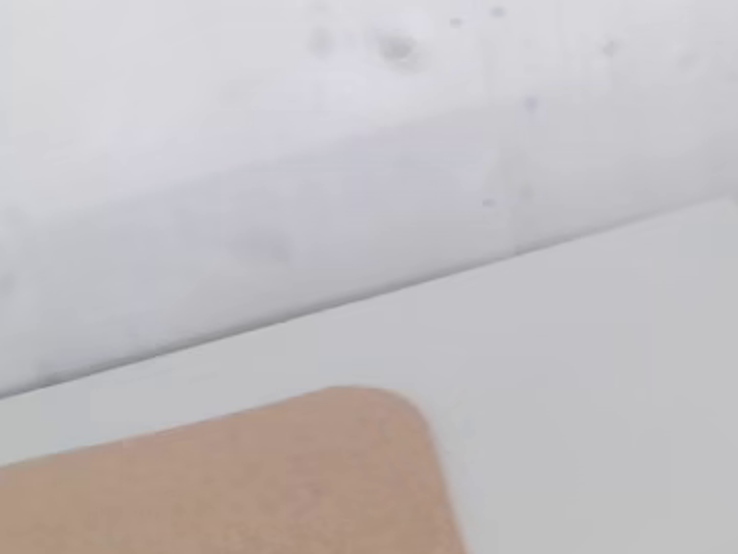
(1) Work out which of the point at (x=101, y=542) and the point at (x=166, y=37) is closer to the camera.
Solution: point at (x=101, y=542)
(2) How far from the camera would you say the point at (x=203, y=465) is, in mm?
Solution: 470
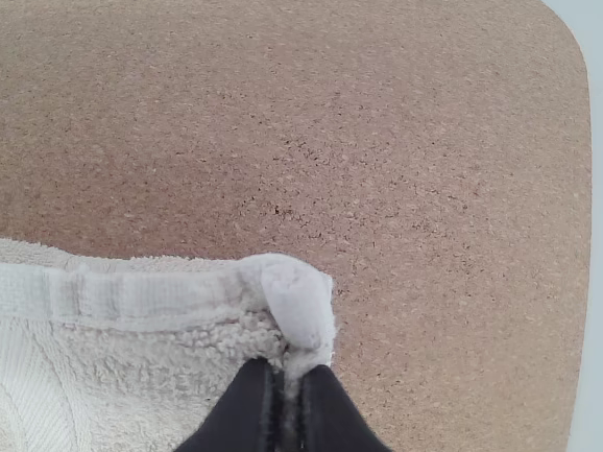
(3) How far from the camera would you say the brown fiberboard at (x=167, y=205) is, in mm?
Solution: 198
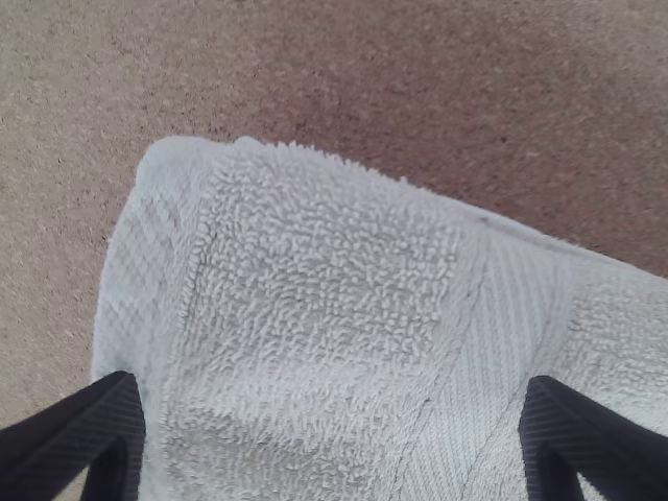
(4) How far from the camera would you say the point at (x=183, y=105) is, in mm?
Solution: 132
